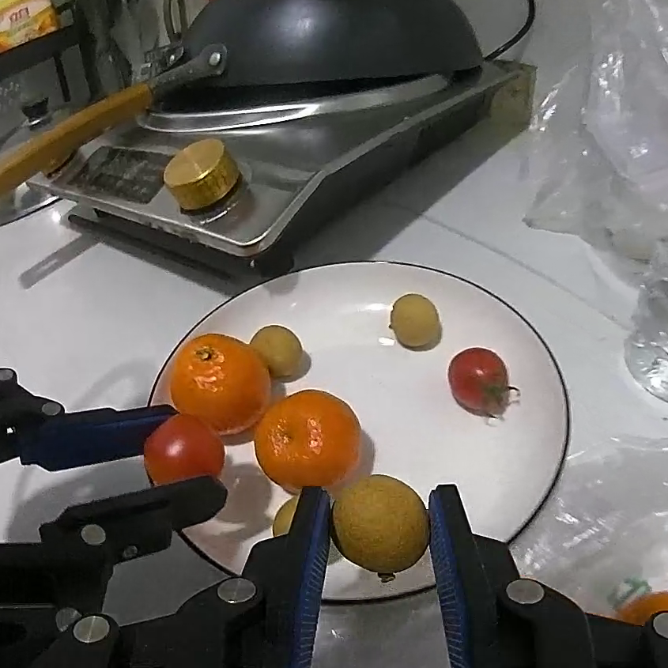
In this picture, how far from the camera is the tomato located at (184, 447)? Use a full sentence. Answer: The estimated depth of the tomato located at (184, 447) from the camera is 15.0 cm.
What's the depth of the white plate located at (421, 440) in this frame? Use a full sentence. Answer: Along the camera's viewing axis, the white plate located at (421, 440) is 20.8 cm out.
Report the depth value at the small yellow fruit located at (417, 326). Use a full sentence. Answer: The camera sees the small yellow fruit located at (417, 326) at a depth of 23.5 cm.
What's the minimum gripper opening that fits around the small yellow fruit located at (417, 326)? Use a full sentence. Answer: To grasp the small yellow fruit located at (417, 326), the gripper must open about 2.4 cm.
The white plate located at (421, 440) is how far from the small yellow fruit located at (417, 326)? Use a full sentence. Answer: From the small yellow fruit located at (417, 326) to the white plate located at (421, 440) it is 5.8 cm.
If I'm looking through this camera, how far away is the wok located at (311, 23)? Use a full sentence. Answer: The z-distance from the camera to the wok located at (311, 23) is 30.2 cm.
